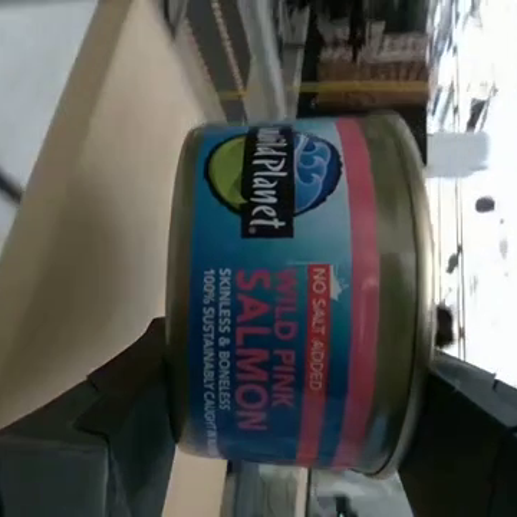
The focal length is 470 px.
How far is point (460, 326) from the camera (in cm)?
330.1
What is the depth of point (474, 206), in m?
3.296
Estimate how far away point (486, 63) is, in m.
3.289
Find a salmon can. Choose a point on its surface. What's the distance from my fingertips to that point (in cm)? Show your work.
Where the fingertips would meet: pixel (279, 341), depth: about 10.9 cm
Salmon can: pixel (302, 272), depth: about 7.7 cm
Forward = object depth - fingertip depth = 7.7 - 10.9 = -3.2 cm
Right of the fingertips: about 0.1 cm
Down from the fingertips: about -1.7 cm
Straight-line distance = sqrt(forward^2 + right^2 + down^2) = sqrt((-3.2)^2 + 0.1^2 + (-1.7)^2) = 3.6 cm
